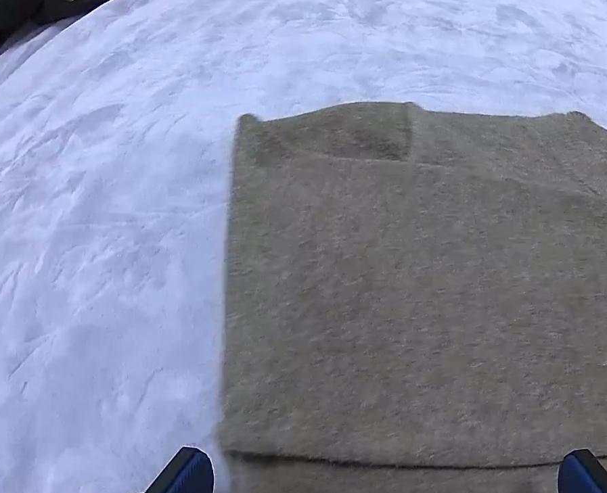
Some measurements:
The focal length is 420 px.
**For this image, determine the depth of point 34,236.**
Around 8.4 in.

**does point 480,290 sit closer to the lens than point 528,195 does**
Yes.

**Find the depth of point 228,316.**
Around 6.5 in.

